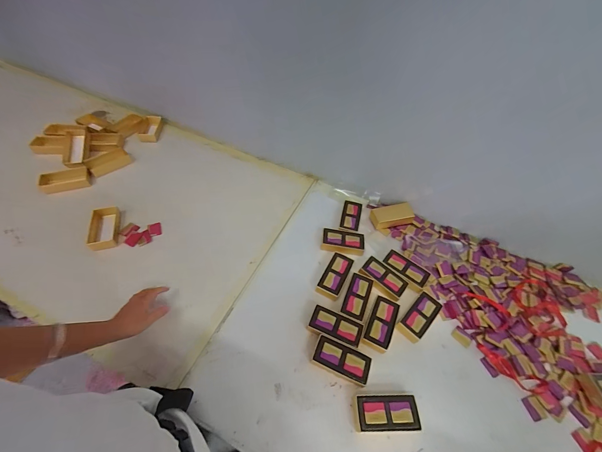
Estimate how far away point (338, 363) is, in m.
0.531
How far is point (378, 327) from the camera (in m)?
0.582
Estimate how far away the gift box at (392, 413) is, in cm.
49.6
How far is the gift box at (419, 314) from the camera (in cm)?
61.5
